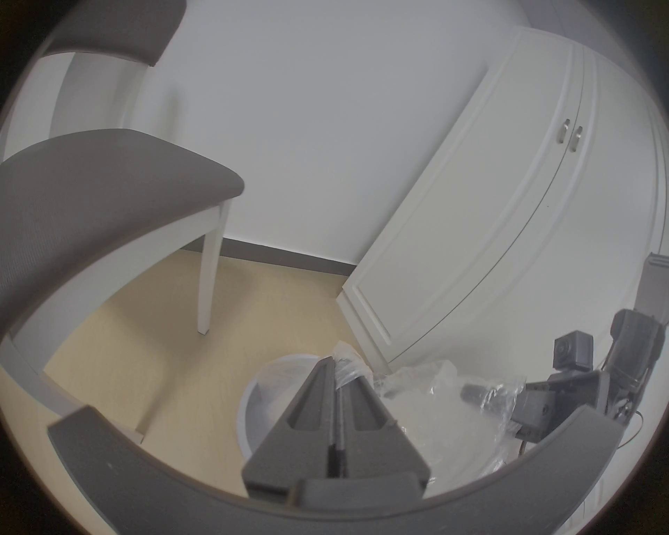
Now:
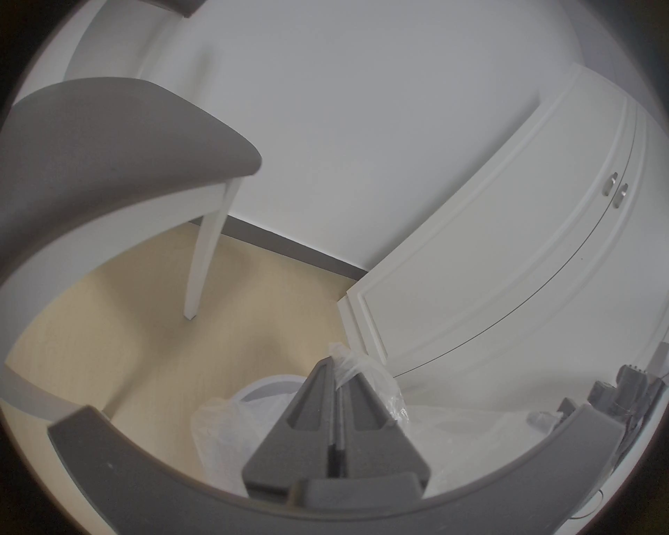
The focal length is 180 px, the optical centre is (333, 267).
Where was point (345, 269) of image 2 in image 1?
[337, 267]
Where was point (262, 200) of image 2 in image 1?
[250, 218]
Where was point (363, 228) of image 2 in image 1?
[346, 225]
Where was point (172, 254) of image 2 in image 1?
[178, 280]
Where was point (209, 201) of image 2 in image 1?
[209, 221]
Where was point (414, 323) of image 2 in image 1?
[408, 300]
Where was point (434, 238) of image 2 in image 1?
[409, 219]
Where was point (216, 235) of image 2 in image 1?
[216, 255]
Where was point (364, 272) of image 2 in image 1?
[354, 266]
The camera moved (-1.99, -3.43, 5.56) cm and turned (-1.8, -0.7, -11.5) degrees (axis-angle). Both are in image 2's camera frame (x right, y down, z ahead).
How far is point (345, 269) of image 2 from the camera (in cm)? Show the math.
In image 1: (337, 267)
Lens distortion: small
With the camera's turn undone = (337, 267) rotated by (1.8, 0.7, 11.5) degrees = (340, 262)
Shift in y = 262 - 269 = -7 px, too small to triangulate
Estimated depth ≈ 99.8 cm
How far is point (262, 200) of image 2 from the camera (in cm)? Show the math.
In image 1: (250, 218)
Lens distortion: too large to triangulate
Estimated depth ≈ 59.8 cm
